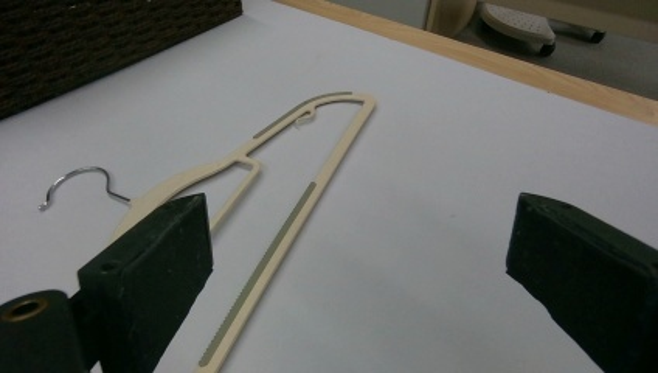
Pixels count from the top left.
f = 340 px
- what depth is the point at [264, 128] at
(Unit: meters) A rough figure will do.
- 0.33 meters
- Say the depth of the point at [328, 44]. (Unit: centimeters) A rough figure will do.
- 44 centimeters
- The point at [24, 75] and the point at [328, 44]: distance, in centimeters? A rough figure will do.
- 33 centimeters
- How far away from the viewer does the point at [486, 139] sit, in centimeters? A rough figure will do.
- 32 centimeters
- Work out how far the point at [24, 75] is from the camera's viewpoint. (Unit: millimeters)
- 326 millimeters
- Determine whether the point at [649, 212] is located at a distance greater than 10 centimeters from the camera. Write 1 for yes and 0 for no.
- 1
